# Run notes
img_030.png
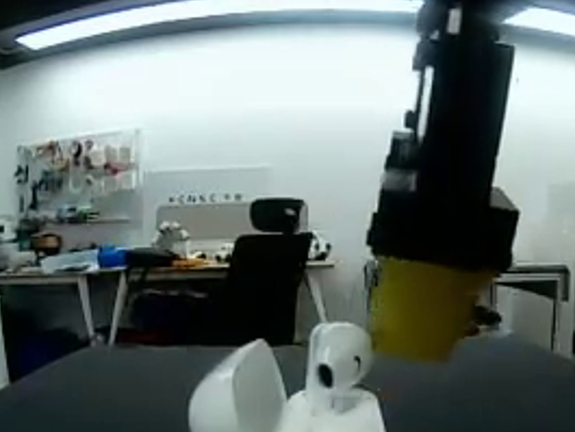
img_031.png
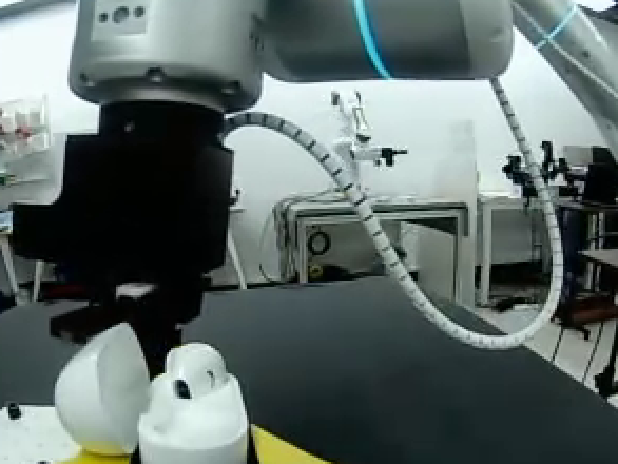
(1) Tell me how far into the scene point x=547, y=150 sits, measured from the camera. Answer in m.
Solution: 2.90
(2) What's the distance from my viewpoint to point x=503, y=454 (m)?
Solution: 0.26
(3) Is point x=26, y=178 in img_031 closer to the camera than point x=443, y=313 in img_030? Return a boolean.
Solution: False
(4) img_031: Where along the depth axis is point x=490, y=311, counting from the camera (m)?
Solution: 2.91
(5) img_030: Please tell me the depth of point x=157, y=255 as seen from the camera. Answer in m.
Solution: 2.54
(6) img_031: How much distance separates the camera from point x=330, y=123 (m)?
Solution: 3.04
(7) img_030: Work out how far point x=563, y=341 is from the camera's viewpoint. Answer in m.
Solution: 2.28
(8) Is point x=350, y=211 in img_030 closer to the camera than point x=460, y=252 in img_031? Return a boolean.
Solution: False
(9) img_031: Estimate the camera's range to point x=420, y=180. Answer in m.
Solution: 3.21
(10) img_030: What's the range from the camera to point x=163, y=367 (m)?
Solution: 0.54
